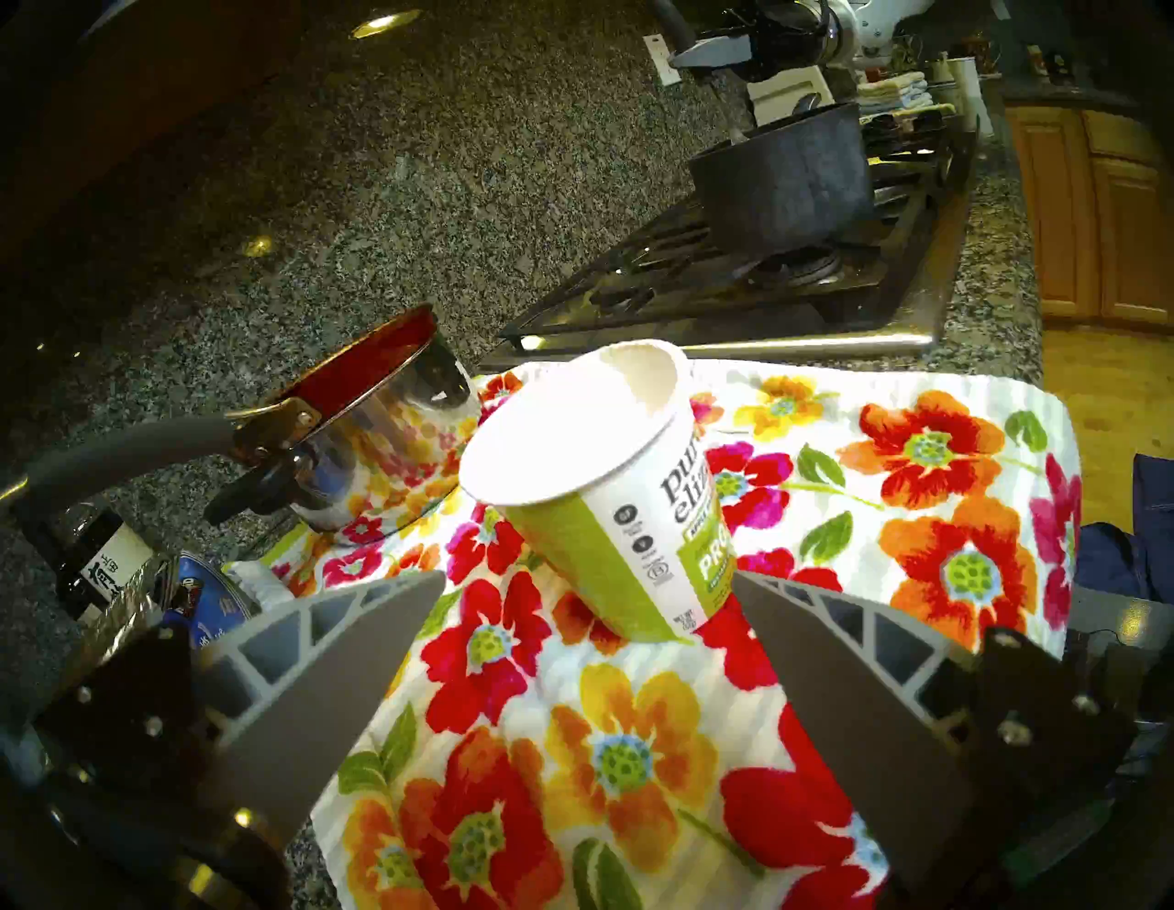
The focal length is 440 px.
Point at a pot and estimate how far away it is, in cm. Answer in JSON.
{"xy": [780, 191], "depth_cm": 30.2}
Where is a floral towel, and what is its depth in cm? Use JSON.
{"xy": [544, 759], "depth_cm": 15.1}
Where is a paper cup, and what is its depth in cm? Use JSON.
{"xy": [613, 466], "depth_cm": 11.8}
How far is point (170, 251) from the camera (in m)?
0.390
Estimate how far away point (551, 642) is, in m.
0.195
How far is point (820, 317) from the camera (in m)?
0.295
